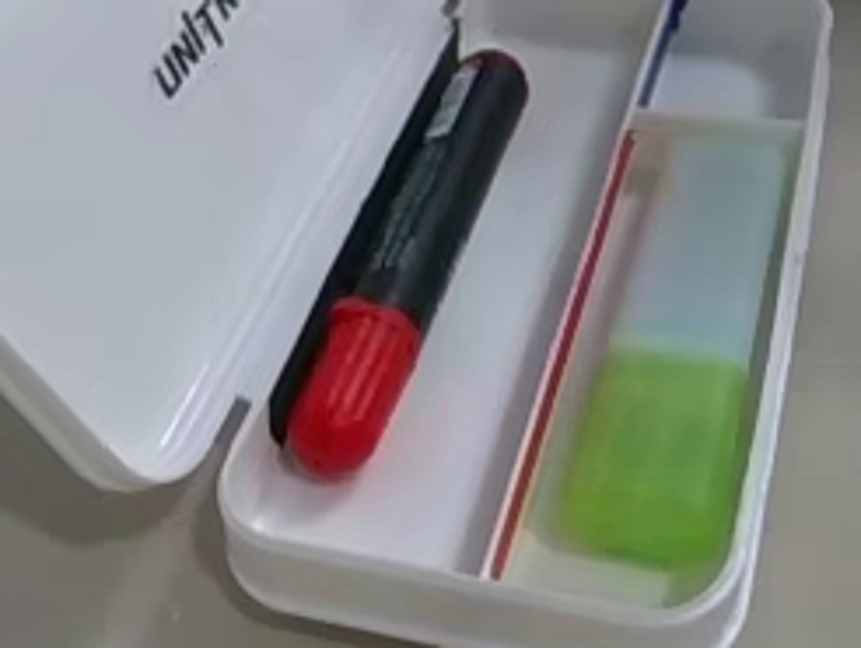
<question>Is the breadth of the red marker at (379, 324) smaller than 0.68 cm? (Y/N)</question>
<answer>N</answer>
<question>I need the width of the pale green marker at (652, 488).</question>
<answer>About 2.4 cm, judging by the image.</answer>
